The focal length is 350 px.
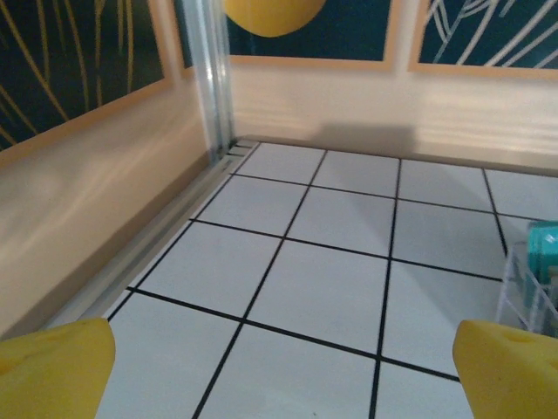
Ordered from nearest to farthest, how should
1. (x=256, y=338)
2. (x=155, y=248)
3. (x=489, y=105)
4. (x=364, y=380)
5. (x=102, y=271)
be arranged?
(x=364, y=380), (x=256, y=338), (x=102, y=271), (x=155, y=248), (x=489, y=105)

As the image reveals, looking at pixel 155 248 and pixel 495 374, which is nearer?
pixel 495 374

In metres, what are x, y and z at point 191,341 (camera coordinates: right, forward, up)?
(-0.061, 0.245, -0.093)

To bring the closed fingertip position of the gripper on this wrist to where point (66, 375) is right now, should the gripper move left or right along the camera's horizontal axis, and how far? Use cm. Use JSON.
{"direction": "left", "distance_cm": 4.8}

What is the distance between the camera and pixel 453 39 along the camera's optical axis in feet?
1.31

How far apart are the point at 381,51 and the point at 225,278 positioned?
342mm

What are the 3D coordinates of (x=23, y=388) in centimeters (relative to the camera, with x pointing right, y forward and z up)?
(-4.7, 6.3, -3.3)

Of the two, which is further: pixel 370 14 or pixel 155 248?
pixel 370 14

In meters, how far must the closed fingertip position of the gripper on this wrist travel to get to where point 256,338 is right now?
0.16

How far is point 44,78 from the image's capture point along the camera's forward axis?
28.3 cm

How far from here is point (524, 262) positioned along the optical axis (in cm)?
22.3

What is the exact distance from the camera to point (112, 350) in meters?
0.10

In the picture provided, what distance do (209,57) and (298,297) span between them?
0.36 m

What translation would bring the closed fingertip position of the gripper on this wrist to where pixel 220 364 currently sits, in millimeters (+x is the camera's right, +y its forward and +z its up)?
(-40, 137, -69)

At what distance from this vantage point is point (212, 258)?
0.32m

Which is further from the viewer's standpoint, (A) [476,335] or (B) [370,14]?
(B) [370,14]

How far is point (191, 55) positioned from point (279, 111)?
0.14 metres

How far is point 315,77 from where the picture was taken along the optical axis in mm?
476

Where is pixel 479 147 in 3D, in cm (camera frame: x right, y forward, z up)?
(26.9, 45.4, 8.4)

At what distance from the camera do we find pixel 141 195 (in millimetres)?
419

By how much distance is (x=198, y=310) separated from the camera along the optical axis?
0.883ft

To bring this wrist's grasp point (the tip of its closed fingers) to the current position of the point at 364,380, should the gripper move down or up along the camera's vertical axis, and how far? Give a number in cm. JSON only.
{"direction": "down", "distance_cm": 7.3}

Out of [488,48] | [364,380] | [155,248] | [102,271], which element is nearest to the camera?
[364,380]

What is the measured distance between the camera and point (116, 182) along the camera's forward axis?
377 mm

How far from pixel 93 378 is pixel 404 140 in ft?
1.57

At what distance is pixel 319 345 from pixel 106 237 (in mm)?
262

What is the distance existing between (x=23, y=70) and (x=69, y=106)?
0.149 ft
